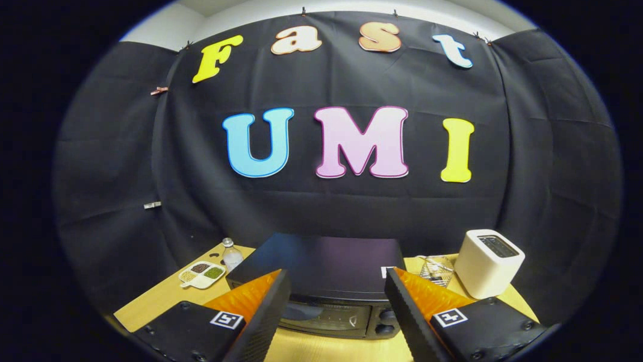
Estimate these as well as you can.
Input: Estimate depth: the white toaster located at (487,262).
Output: 0.317 m
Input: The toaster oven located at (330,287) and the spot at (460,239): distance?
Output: 0.813 m
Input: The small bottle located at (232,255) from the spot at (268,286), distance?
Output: 0.400 m
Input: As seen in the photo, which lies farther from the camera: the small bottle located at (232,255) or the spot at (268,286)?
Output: the small bottle located at (232,255)
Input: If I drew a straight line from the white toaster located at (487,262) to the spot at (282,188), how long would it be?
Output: 0.778 m
